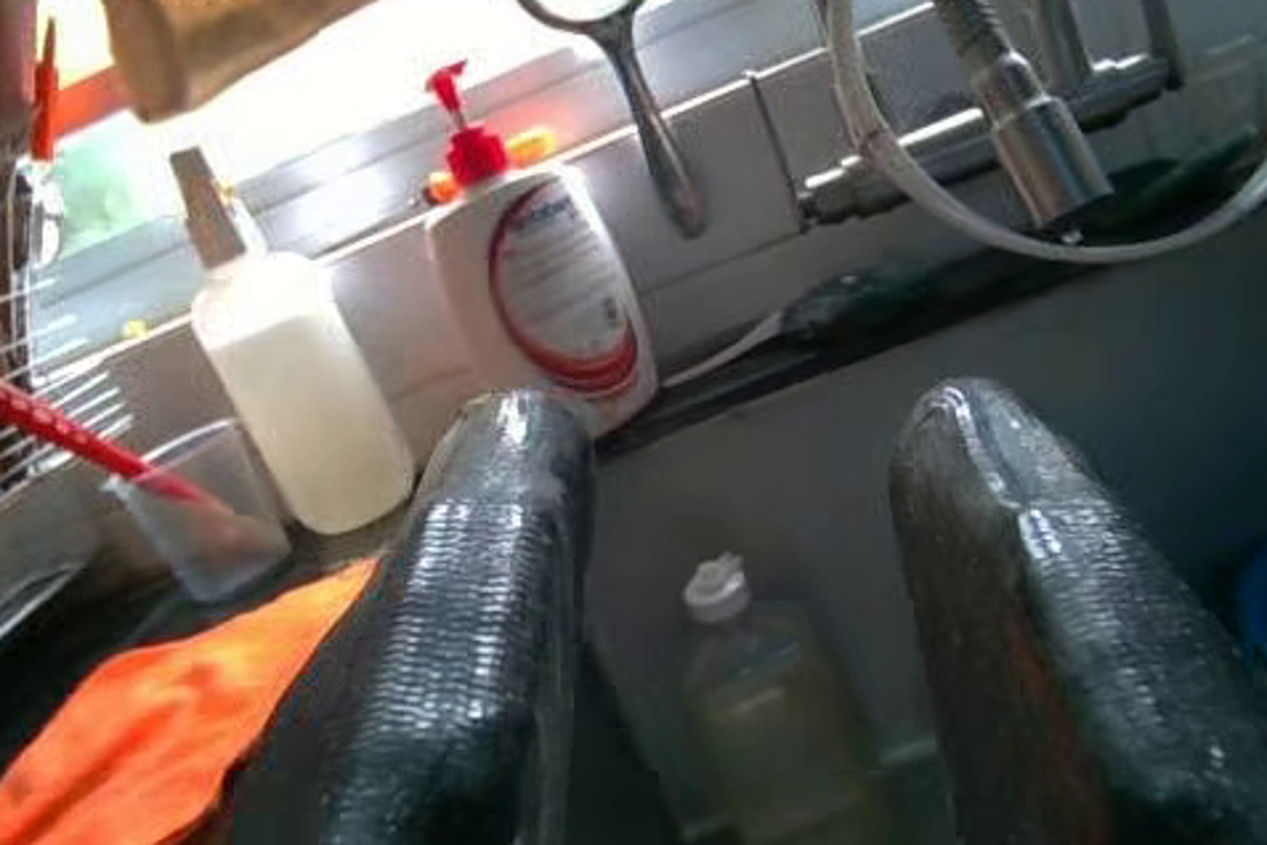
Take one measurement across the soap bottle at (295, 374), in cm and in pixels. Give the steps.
True span ≈ 19.6 cm
Edges: (186, 156), (369, 522)
Span in the image = √((369 − 186)² + (522 − 156)²) = 409 px
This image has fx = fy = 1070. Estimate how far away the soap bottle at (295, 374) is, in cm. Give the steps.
Distance = focal length × true span ÷ span in the image = 1070 × 19.6 ÷ 409 = 51.3 cm
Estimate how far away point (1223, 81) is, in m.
0.501
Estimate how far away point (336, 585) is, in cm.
46.1
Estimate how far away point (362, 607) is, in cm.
6.7
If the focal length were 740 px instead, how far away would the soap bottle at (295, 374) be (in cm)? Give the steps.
Distance = focal length × true span ÷ span in the image = 740 × 19.6 ÷ 409 = 35.5 cm
